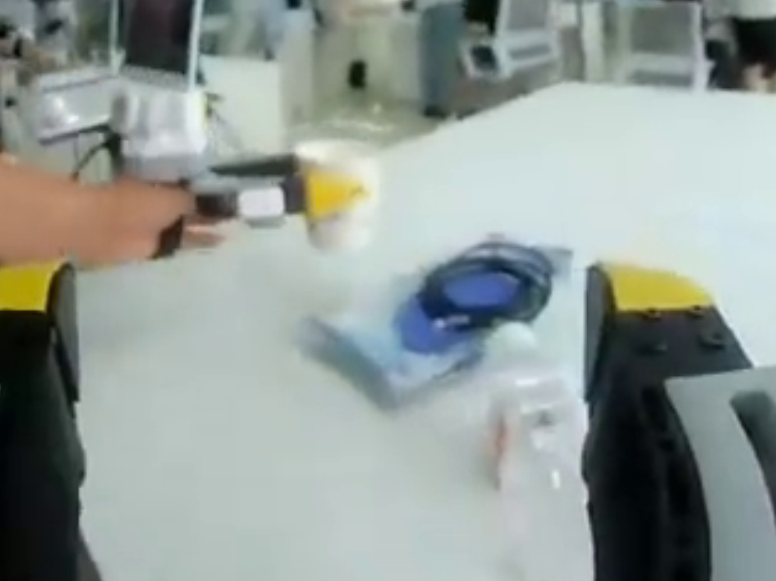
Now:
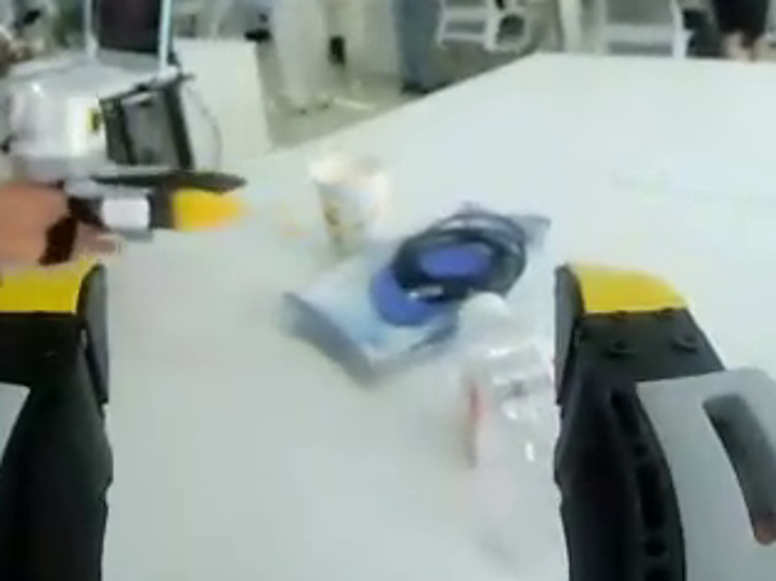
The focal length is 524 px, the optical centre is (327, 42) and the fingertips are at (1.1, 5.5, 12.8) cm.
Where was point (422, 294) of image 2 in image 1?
[448, 323]
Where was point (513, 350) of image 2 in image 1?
[540, 381]
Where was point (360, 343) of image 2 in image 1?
[385, 370]
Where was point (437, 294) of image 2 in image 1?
[463, 323]
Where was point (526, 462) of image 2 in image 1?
[552, 490]
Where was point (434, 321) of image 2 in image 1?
[460, 349]
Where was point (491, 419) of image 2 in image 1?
[517, 449]
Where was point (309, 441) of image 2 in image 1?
[330, 465]
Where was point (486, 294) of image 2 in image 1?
[513, 323]
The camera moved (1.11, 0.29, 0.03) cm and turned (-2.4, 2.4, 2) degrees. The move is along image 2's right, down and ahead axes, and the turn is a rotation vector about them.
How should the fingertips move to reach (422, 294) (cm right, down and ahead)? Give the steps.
Match in image 1: (448, 323)
Lens distortion: too large to triangulate
Depth by eye ≈ 33.6 cm
Right of the camera ≈ 6.7 cm
Down from the camera ≈ 17.8 cm
Offset = (right, down, depth) − fingertips = (6.7, 17.8, 33.6) − (1.1, 5.5, 12.8) = (5.6, 12.3, 20.8) cm
Would the fingertips close on that exact spot? no
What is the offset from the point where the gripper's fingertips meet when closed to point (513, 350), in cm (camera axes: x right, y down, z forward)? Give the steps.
Match in image 1: (540, 381)
Lens distortion: too large to triangulate
Depth by eye ≈ 22.3 cm
Right of the camera ≈ 9.5 cm
Down from the camera ≈ 15.8 cm
Offset = (right, down, depth) − fingertips = (9.5, 15.8, 22.3) − (1.1, 5.5, 12.8) = (8.4, 10.3, 9.5) cm
Would the fingertips close on that exact spot? no
